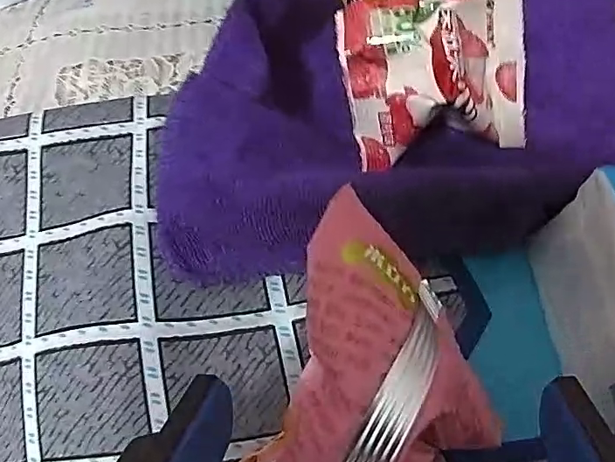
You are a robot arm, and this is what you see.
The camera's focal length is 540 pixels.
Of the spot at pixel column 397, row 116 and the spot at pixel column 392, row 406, the spot at pixel column 397, row 116 is lower.
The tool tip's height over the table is 2.8 centimeters.
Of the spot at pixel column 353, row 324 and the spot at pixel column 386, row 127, the spot at pixel column 386, row 127 is lower.
